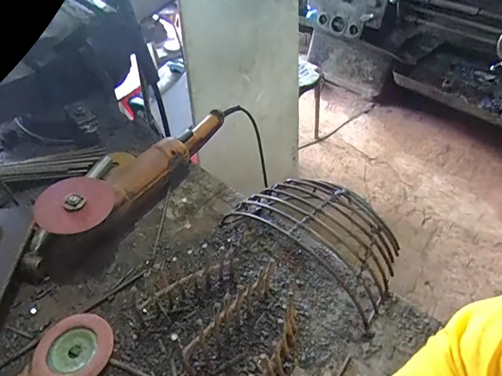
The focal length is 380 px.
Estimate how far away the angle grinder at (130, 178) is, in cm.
64.0
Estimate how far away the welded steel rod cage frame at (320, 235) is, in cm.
53.7
